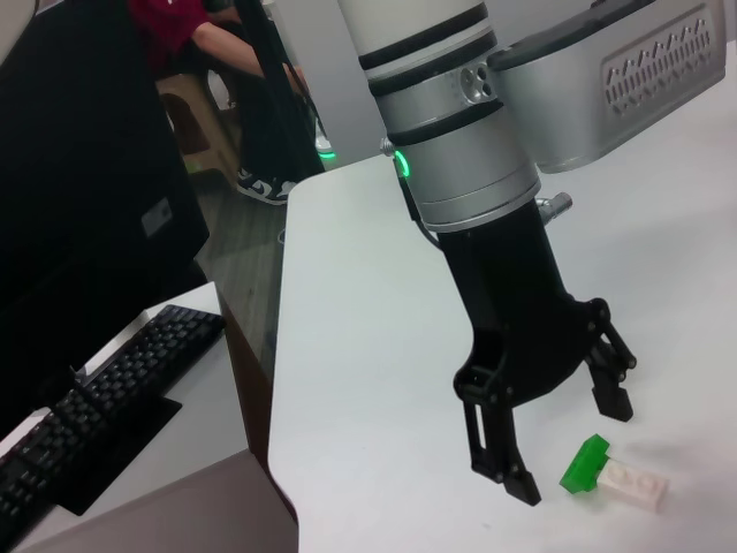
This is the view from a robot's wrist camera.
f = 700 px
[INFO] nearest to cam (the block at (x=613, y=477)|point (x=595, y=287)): block at (x=613, y=477)
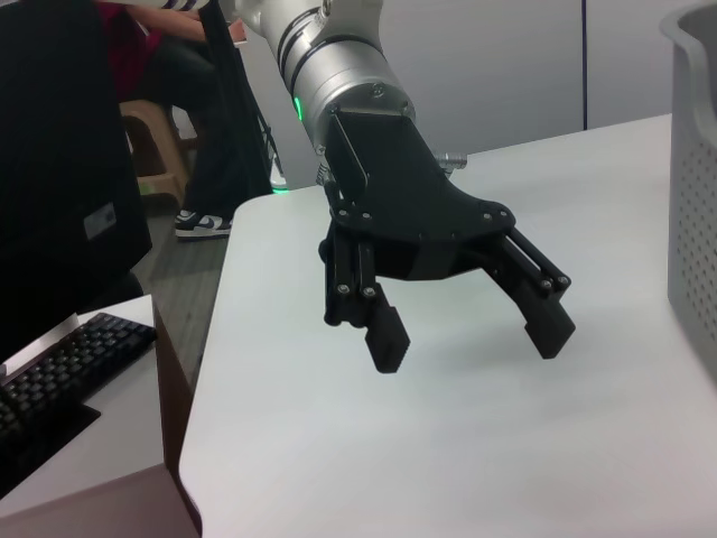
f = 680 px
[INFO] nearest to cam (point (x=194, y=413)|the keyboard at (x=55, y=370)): point (x=194, y=413)
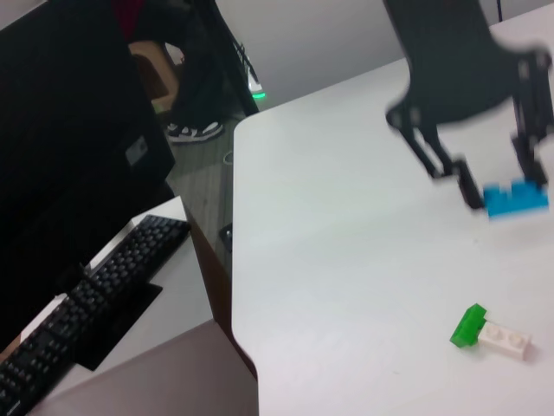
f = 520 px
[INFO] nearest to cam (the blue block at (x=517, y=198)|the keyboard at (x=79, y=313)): blue block
